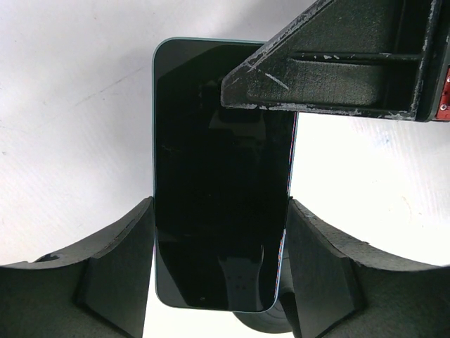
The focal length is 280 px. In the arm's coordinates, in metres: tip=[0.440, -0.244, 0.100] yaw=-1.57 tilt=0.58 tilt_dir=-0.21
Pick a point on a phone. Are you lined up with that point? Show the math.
Phone: at (219, 176)
Where the gripper would land: (223, 205)
Offset right in the picture ≈ -0.003 m
Offset up in the picture ≈ 0.017 m
Picture right, in the arm's axes = (cos(yaw), sin(yaw)) = (cos(-1.57), sin(-1.57)) = (0.001, -1.000)
Picture up, in the arm's axes = (-sin(yaw), cos(yaw)) = (1.000, 0.001)
Move = offset right × picture right + offset up × picture up = -0.003 × (0.001, -1.000) + 0.017 × (1.000, 0.001) = (0.017, 0.003) m
Target = tip + move = (0.440, -0.244) + (0.017, 0.003) = (0.457, -0.241) m
Length of the move = √(0.017² + 0.003²) = 0.017 m
Lined up (within 0.02 m)? 0.017 < 0.02, so yes
